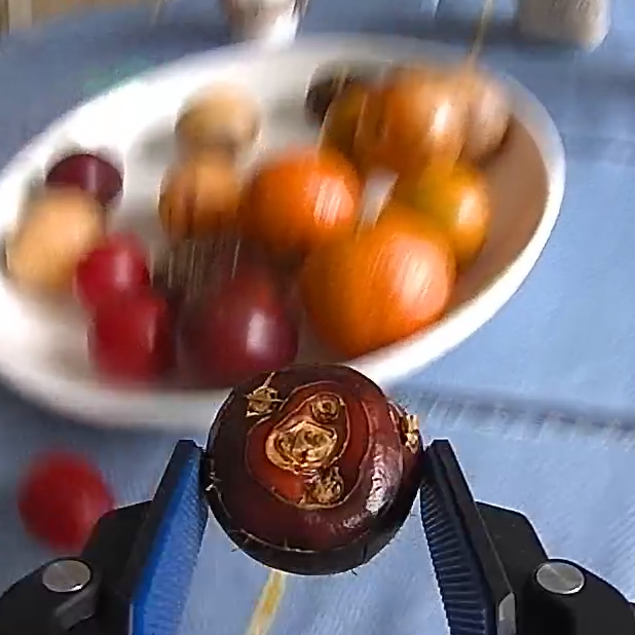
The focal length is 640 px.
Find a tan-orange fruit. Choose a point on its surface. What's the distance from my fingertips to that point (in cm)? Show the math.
Where the fingertips would meet: at (322, 472), depth ≈ 12.9 cm
Tan-orange fruit: at (303, 193), depth ≈ 21.5 cm
Forward = object depth - fingertip depth = 21.5 - 12.9 = 8.6 cm
Right of the fingertips ≈ -0.6 cm
Down from the fingertips ≈ -7.2 cm
Straight-line distance = √(forward² + right² + down²) = √(8.6² + (-0.6)² + (-7.2)²) = 11.2 cm
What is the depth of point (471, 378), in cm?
20.5
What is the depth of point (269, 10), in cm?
44.1
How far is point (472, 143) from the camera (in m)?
0.253
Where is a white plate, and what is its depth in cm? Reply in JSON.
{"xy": [35, 345], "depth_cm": 22.2}
